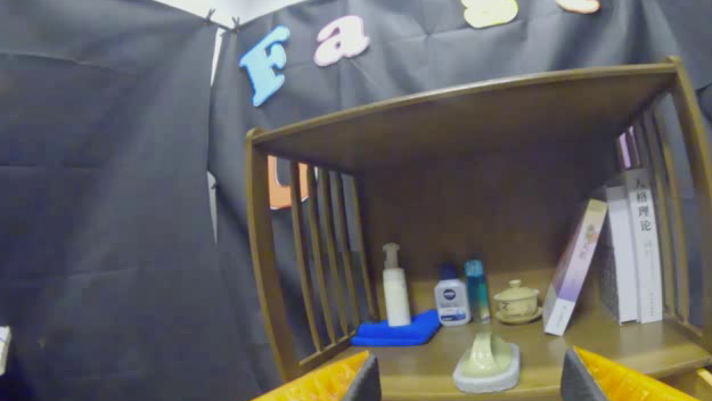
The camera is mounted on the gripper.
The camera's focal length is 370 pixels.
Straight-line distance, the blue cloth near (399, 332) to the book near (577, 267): 319 millimeters.
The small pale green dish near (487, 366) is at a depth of 341 millimeters.
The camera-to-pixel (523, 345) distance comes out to 456 millimeters.
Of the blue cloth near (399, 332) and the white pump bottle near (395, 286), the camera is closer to the blue cloth.
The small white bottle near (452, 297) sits 649 millimeters from the camera.
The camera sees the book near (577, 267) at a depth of 448 millimeters.
